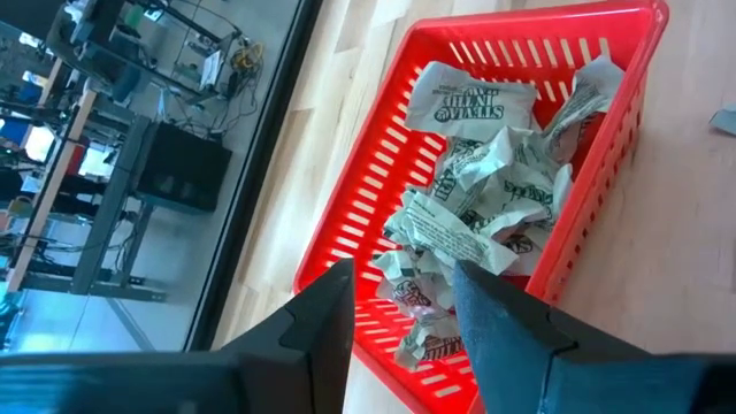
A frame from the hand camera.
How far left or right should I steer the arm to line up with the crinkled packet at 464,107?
3.4 cm to the right
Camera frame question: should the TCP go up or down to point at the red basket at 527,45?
up
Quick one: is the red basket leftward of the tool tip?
no
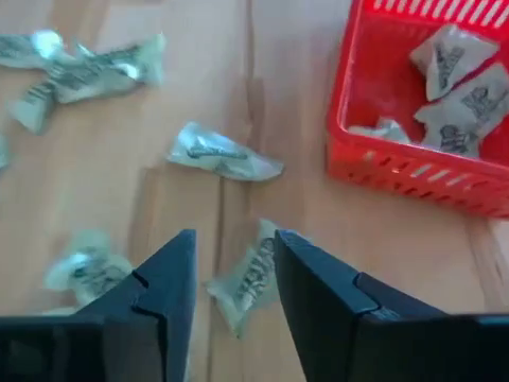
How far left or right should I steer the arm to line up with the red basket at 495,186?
9.8 cm to the right
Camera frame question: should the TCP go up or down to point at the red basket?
up
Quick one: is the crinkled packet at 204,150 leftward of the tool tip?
yes
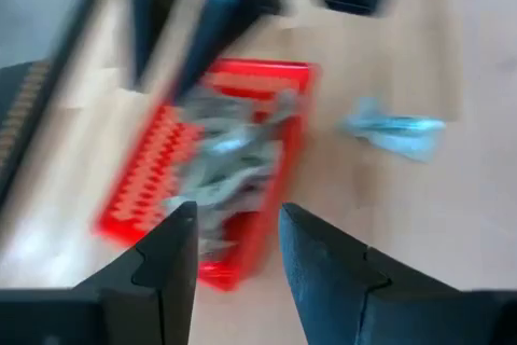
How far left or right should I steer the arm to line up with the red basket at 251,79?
2.1 cm to the right
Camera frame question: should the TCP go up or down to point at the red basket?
up
